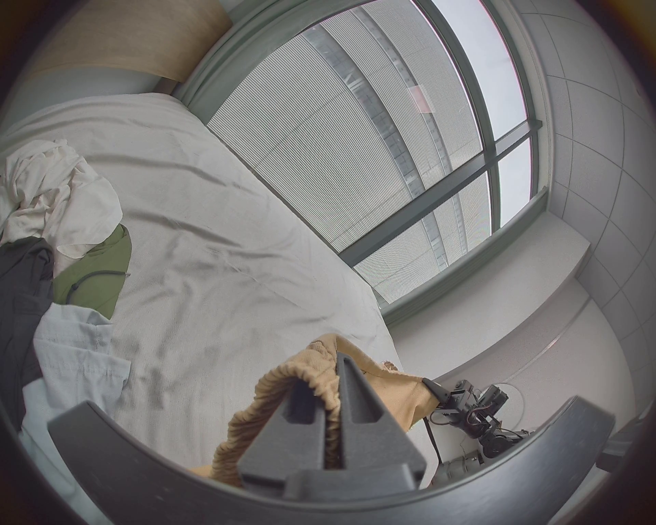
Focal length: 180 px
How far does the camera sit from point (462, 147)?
approximately 105 centimetres
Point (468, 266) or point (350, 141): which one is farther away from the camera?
point (468, 266)
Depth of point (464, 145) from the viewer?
approximately 104 centimetres
